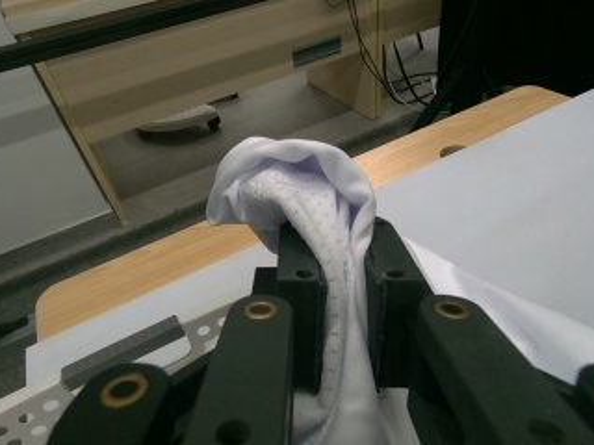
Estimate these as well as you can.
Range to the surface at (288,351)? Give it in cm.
6 cm
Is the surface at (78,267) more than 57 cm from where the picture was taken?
Yes
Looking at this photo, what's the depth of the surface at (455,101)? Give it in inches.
61 in
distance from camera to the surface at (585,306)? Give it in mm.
337 mm
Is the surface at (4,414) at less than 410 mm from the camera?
Yes
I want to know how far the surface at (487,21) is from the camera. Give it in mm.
1321 mm
